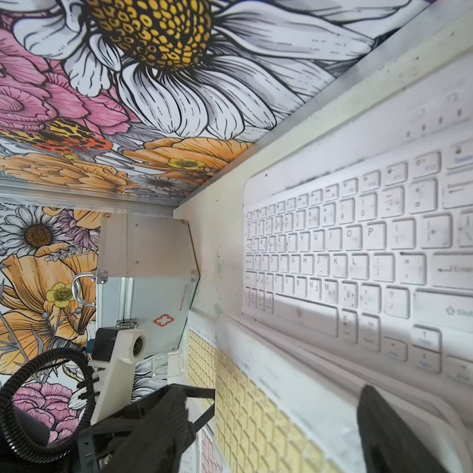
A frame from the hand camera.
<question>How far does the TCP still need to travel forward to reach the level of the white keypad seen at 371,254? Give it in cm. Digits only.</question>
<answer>8.6</answer>
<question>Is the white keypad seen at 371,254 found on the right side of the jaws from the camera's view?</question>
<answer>Yes.</answer>
